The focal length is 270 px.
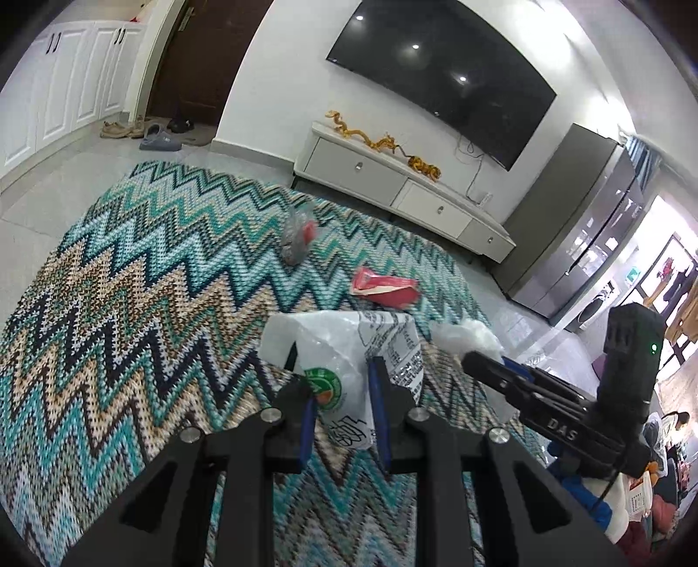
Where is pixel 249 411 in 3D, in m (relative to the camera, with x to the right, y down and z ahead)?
(-0.064, 0.079, 0.159)

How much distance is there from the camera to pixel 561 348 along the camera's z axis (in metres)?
2.00

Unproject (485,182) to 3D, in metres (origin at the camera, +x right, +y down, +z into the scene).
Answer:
(1.125, -0.898, 1.805)

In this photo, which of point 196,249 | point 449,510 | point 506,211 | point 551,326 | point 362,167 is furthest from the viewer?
point 551,326

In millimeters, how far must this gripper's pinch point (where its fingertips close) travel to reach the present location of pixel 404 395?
48

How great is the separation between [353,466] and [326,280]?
18.7 cm

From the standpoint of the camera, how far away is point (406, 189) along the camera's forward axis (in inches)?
60.97

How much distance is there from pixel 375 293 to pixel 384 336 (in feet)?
0.51

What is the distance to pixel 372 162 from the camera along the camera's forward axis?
1.40 meters

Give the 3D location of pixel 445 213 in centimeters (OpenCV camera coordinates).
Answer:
(68.5, -55.2, 168.1)

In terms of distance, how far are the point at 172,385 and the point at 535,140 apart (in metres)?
2.53

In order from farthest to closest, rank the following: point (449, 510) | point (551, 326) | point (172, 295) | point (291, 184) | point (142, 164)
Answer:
point (551, 326), point (291, 184), point (142, 164), point (172, 295), point (449, 510)

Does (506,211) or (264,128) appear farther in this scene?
(506,211)

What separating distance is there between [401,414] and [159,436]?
0.14 m

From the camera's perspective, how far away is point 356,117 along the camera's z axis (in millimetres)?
1436

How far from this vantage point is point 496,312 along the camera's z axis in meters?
1.67

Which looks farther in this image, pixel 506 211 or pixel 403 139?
pixel 506 211

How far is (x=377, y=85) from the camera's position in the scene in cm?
127.8

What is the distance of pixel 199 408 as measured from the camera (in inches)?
5.65

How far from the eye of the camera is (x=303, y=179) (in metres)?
1.54

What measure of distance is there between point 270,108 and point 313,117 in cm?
27.9

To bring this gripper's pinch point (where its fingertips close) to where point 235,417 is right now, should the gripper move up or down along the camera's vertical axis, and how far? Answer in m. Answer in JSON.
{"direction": "down", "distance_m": 0.046}

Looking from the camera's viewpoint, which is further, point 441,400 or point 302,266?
point 302,266

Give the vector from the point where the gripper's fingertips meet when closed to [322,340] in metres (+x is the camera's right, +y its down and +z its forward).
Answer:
(-0.008, -0.017, -0.030)

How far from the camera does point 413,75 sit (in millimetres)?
1192

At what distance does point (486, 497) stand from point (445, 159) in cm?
203.9

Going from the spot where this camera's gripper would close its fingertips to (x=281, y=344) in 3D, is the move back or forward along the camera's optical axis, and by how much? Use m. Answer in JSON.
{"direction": "back", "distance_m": 0.030}
